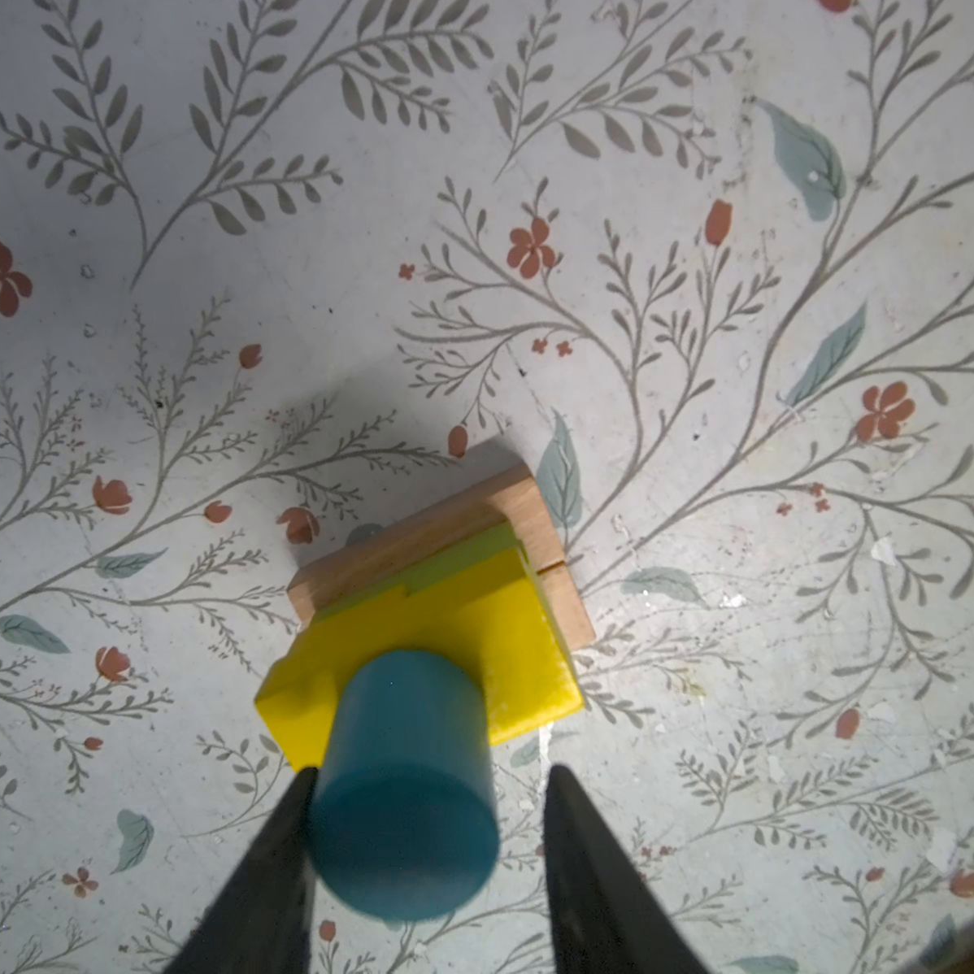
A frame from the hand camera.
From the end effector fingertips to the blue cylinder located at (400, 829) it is 1.4 centimetres.
